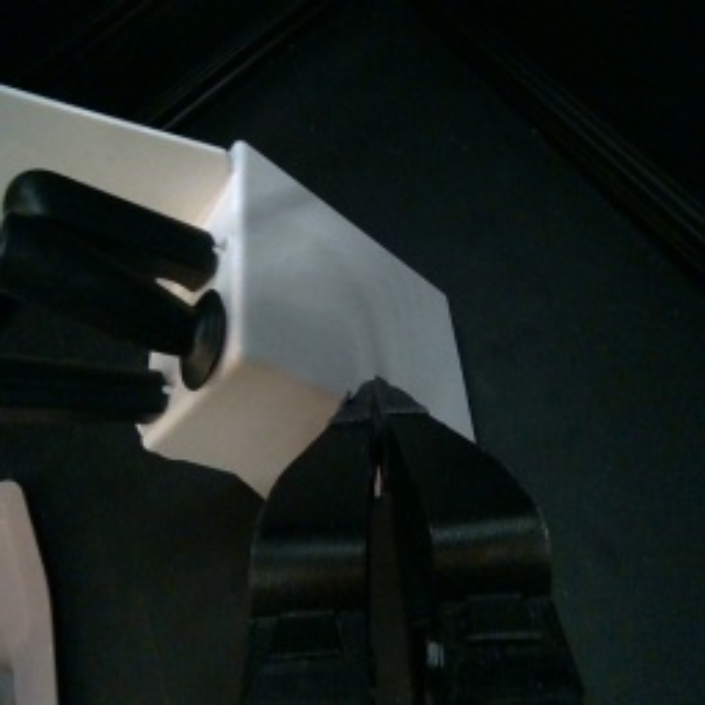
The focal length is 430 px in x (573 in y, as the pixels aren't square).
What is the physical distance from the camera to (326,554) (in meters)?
0.072

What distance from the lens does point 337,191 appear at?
0.988 feet

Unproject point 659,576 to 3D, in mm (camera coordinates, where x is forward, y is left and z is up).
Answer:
(171, -123, -67)

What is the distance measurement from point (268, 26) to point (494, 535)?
406 mm

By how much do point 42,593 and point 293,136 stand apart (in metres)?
0.279

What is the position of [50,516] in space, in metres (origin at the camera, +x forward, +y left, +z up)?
(0.260, 0.183, -0.074)

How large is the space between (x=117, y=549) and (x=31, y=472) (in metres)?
0.087

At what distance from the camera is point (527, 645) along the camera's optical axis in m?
0.068

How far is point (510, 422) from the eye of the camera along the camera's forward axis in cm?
21.0

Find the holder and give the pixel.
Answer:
[290, 307]

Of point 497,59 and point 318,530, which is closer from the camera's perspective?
point 318,530

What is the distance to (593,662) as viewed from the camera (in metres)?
0.166

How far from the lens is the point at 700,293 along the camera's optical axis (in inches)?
8.33

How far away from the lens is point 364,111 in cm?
32.9

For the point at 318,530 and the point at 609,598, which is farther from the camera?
the point at 609,598

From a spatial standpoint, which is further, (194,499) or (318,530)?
(194,499)

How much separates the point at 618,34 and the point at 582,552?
0.686 ft

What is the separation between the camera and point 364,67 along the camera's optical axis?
0.350 meters
